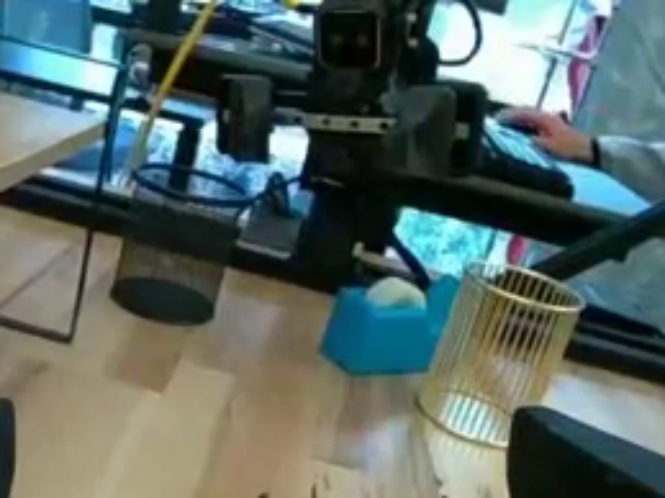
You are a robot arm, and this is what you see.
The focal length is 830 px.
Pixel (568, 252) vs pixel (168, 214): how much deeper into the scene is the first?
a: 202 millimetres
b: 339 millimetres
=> a
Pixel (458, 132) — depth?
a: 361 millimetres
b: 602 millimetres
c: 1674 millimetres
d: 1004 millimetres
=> b
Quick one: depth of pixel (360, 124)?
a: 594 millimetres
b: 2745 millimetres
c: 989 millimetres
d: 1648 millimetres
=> a
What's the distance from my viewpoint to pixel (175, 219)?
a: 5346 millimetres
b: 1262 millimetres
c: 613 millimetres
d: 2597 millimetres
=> c
